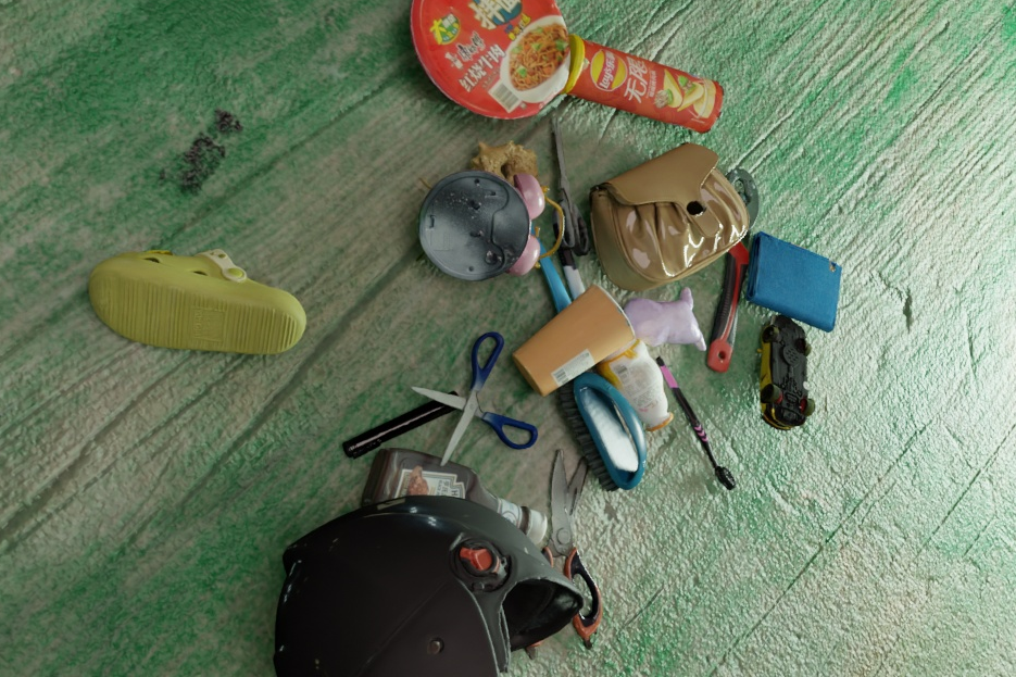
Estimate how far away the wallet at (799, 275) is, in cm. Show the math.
Edges: (748, 263), (839, 298)
Actual span parallel to the image plane ≈ 12.8 cm
Span in pixels = sqrt((839 - 748)^2 + (298 - 263)^2) = 97 px
Focal length ≈ 1000 px
Distance = focal length * actual span / span in pixels = 1000 * 12.8 / 97 = 132.0 cm
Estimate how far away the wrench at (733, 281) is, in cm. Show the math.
Edges: (744, 170), (722, 372)
Actual span parallel to the image plane ≈ 26.1 cm
Span in pixels = sqrt((744 - 722)^2 + (372 - 170)^2) = 203 px
Distance = focal length * actual span / span in pixels = 1000 * 26.1 / 203 = 128.6 cm
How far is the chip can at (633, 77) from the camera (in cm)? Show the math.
Edges: (569, 63), (720, 114)
Actual span parallel to the image plane ≈ 19.5 cm
Span in pixels = sqrt((720 - 569)^2 + (114 - 63)^2) = 159 px
Distance = focal length * actual span / span in pixels = 1000 * 19.5 / 159 = 122.6 cm
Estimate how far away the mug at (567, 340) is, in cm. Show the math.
Edges: (530, 385), (621, 308)
Actual span parallel to the image plane ≈ 13.2 cm
Span in pixels = sqrt((621 - 530)^2 + (385 - 308)^2) = 119 px
Distance = focal length * actual span / span in pixels = 1000 * 13.2 / 119 = 110.9 cm
